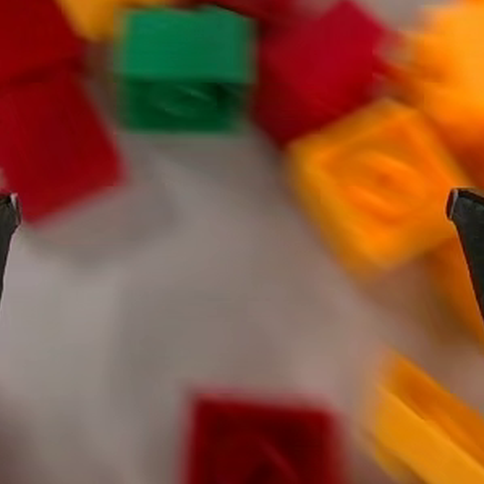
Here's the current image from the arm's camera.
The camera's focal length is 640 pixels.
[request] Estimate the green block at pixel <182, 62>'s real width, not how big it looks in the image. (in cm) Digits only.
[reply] 3.2
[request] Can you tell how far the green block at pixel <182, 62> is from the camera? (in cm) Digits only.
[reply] 14.4
